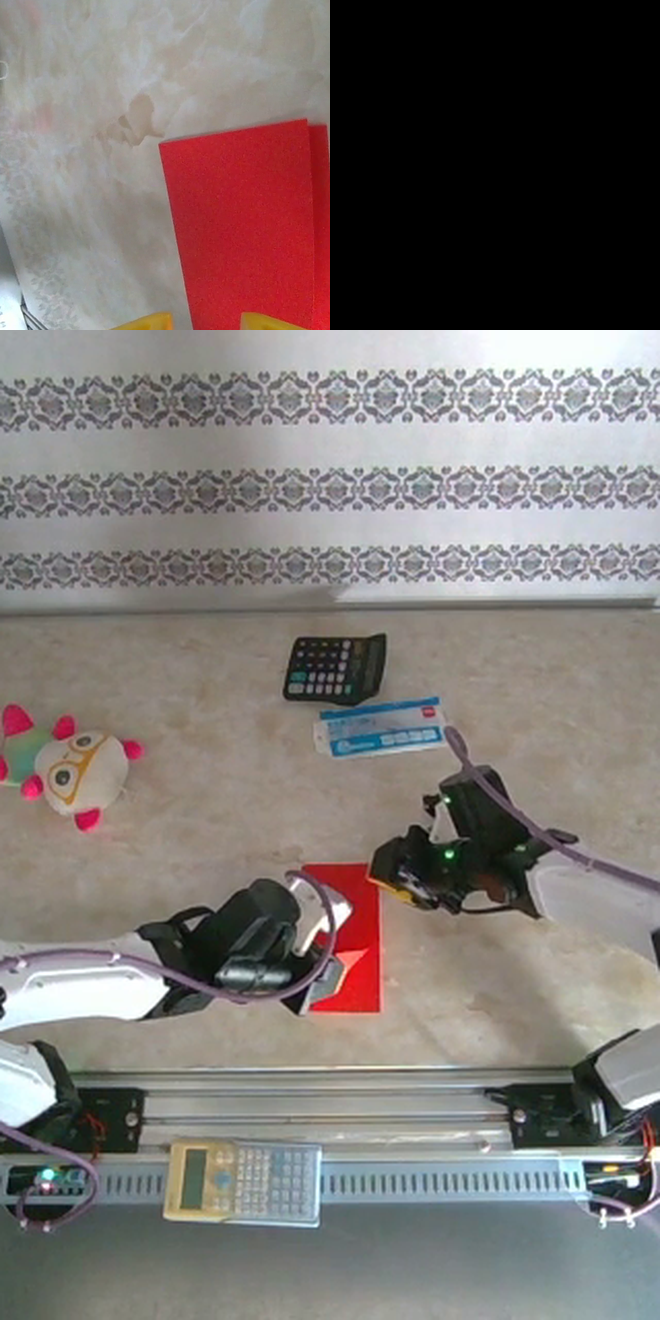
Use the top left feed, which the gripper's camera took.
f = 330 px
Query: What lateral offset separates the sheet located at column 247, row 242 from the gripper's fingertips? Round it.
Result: right 2 cm
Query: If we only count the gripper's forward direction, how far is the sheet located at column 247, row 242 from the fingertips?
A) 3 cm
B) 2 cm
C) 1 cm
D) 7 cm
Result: D
